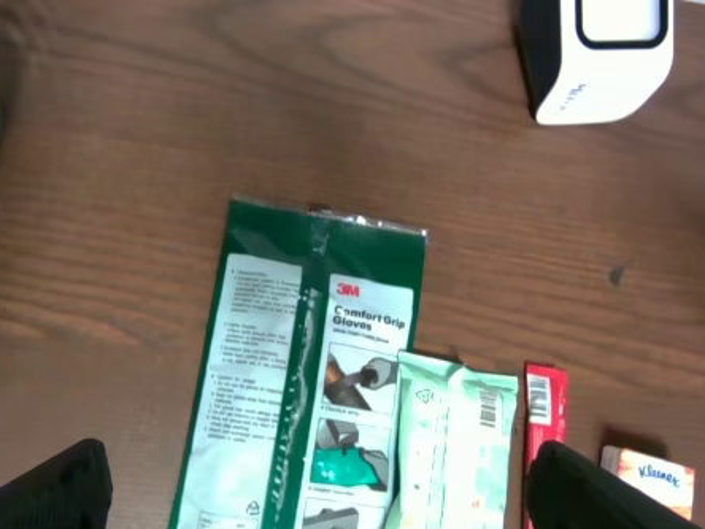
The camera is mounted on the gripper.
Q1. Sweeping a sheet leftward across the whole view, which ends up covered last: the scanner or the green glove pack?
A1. the green glove pack

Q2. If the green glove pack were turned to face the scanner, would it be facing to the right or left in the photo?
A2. right

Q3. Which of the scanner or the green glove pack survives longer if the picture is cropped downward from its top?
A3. the green glove pack

